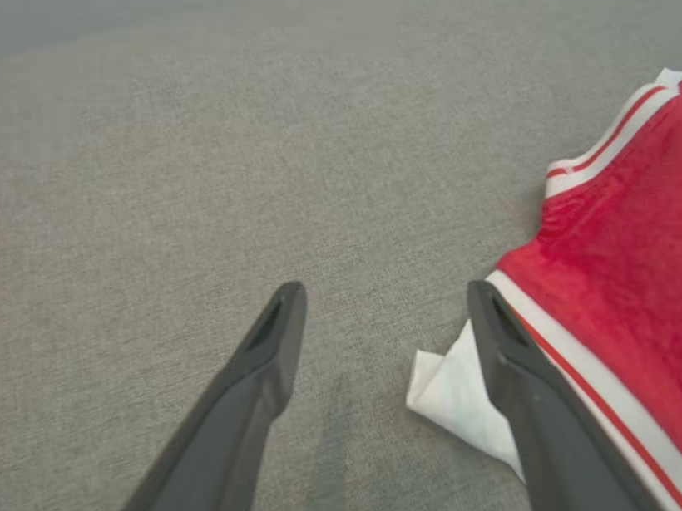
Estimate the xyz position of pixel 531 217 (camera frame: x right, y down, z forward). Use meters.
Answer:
(0.103, -0.021, 0.211)

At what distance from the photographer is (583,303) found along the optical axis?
165 mm

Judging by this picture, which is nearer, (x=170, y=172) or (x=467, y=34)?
(x=170, y=172)

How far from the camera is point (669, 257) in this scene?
14.7 cm

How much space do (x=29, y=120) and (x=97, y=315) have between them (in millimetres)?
164

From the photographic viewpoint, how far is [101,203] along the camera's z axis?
0.779 ft

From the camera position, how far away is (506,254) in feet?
0.612

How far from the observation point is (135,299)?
0.678 ft

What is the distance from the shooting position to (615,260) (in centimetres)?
16.2

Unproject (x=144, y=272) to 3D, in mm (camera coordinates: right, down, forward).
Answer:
(-95, 9, 213)

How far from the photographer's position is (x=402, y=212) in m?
0.218

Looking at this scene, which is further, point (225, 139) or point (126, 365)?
point (225, 139)

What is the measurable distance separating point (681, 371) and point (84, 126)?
0.341 meters

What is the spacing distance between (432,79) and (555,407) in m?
0.255

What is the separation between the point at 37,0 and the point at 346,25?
45.5 cm

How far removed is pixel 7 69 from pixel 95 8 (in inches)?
12.10

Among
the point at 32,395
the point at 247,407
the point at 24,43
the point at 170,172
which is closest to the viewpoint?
the point at 247,407

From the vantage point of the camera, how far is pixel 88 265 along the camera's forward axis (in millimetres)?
218

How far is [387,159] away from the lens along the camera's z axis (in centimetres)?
23.7

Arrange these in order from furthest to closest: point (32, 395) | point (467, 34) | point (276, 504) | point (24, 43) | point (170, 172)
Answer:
1. point (24, 43)
2. point (467, 34)
3. point (170, 172)
4. point (32, 395)
5. point (276, 504)

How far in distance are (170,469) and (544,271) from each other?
167 millimetres

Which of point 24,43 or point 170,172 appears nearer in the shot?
point 170,172

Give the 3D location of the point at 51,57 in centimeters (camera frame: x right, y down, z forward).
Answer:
(-21.3, -14.7, 32.7)
